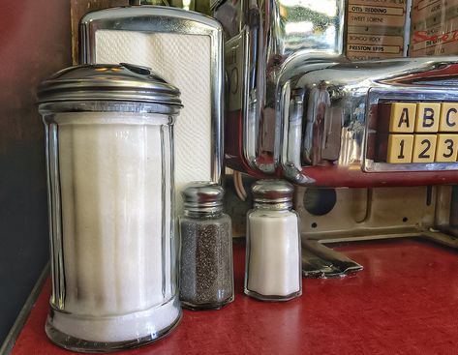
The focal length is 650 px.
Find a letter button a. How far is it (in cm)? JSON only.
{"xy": [402, 117], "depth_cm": 48.7}
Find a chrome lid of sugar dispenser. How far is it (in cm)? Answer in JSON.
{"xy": [109, 86], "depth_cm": 37.7}
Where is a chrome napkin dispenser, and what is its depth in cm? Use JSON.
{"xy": [178, 66], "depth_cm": 47.6}
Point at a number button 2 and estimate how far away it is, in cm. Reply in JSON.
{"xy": [424, 148], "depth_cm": 49.8}
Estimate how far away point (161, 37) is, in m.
0.469
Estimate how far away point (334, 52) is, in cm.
51.2
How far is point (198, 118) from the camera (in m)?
0.483
